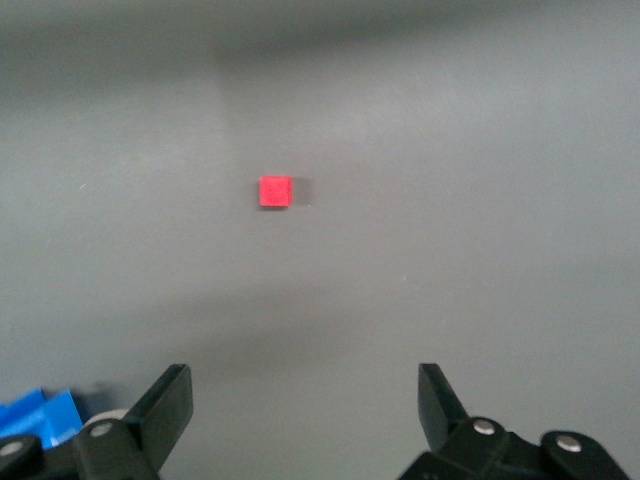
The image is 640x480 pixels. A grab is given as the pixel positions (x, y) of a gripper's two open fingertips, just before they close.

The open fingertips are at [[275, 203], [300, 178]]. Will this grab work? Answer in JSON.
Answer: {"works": false, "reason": "finger_hits_object"}

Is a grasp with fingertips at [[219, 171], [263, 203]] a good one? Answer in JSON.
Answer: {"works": false, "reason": "finger_hits_object"}

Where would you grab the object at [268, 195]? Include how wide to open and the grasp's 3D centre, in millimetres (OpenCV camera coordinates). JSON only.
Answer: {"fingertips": [[252, 191], [299, 191]], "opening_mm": 61, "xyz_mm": [-62, -66, 513]}

